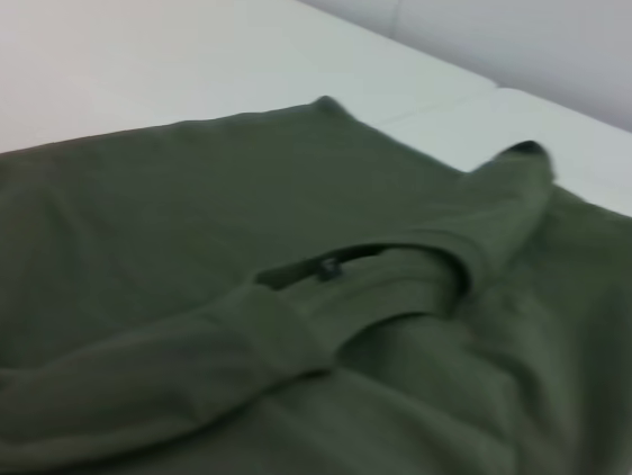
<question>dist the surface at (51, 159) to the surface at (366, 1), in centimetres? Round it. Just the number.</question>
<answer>65</answer>
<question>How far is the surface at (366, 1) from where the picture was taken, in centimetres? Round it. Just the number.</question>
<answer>99</answer>
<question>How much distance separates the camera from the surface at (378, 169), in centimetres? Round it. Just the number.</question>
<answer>55</answer>
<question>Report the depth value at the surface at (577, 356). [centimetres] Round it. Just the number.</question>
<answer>38</answer>
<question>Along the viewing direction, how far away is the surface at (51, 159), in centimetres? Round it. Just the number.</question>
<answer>45</answer>
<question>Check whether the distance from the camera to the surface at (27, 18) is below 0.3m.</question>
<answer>no</answer>
